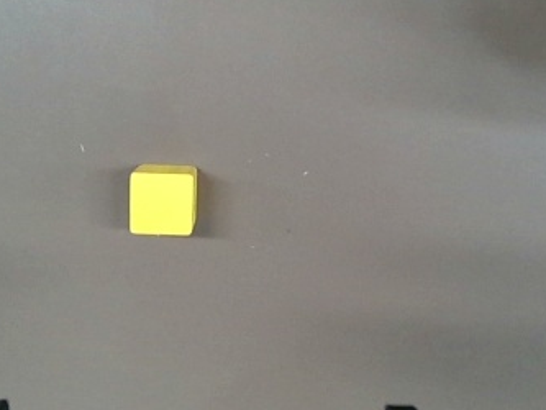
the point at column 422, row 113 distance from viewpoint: 53.6 centimetres
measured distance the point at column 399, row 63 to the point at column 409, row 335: 24.0 centimetres
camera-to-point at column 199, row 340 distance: 57.5 centimetres
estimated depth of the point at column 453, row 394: 59.1 centimetres
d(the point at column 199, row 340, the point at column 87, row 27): 28.9 centimetres
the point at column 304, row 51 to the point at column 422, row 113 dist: 11.2 centimetres
